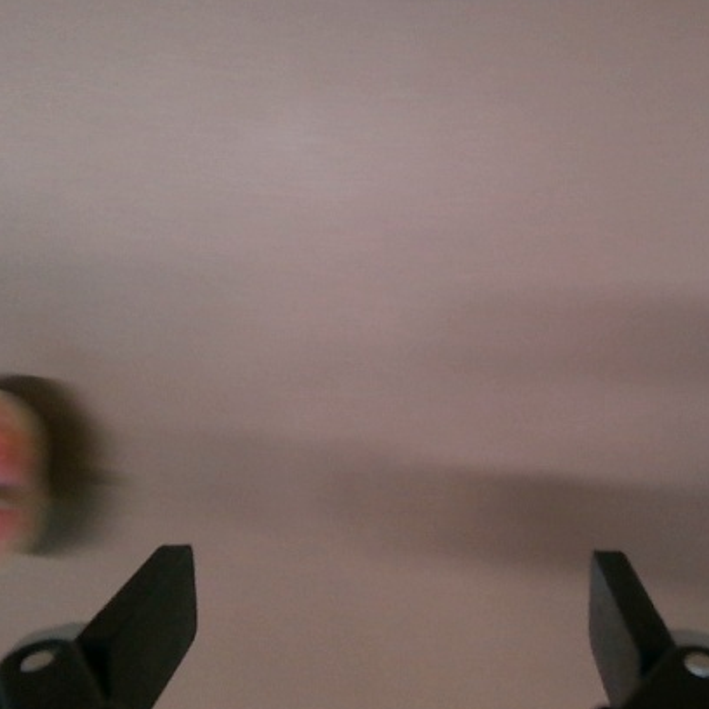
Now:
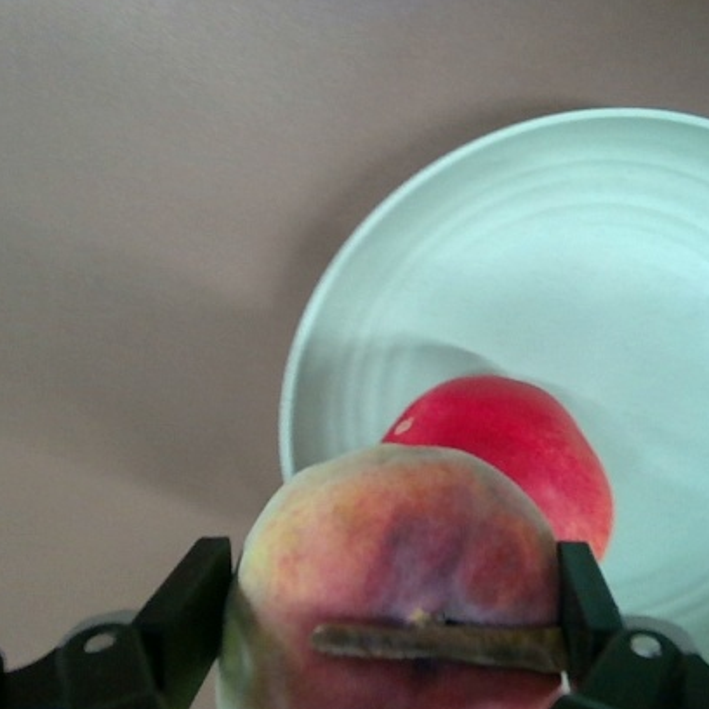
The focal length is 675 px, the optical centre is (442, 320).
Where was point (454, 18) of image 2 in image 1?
out of view
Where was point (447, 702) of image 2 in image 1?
moved
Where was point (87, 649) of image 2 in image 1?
on the gripper
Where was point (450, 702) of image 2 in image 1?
moved
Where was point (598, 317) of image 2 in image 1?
out of view
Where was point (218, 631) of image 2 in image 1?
on the gripper
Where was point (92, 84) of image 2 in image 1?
out of view
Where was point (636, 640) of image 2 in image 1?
on the gripper
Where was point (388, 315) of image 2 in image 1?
out of view
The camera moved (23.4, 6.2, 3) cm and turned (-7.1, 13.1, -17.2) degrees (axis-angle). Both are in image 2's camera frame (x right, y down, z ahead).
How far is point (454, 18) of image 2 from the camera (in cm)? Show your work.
Match in image 1: out of view, so can't triangulate
Depth ≈ 22.7 cm
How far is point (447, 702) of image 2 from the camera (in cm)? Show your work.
Match in image 1: it moved, so can't triangulate
Depth ≈ 12.1 cm
